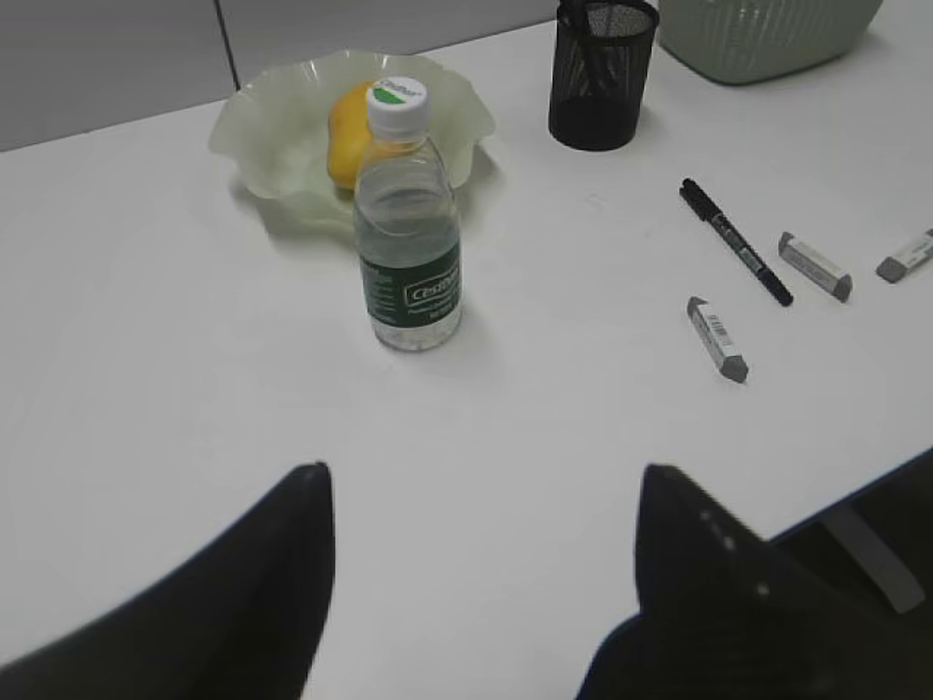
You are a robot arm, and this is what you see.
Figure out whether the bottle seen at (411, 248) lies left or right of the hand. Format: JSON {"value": "left"}
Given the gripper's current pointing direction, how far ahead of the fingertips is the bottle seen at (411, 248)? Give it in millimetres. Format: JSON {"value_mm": 289}
